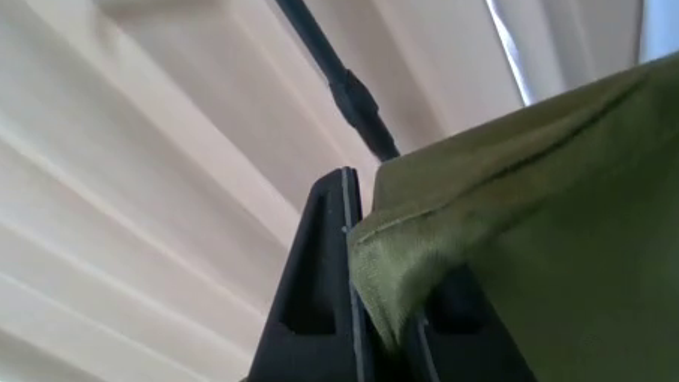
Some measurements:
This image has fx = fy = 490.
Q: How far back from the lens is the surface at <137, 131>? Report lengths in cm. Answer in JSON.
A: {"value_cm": 79.1}
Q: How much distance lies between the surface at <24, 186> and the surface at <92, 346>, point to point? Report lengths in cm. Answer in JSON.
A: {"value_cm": 58.7}
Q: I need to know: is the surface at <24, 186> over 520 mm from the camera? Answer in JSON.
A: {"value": true}
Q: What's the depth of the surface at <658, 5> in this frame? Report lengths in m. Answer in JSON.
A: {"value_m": 0.591}
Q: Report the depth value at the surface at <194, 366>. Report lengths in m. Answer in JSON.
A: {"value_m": 1.343}
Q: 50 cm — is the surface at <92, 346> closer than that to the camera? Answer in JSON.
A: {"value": false}
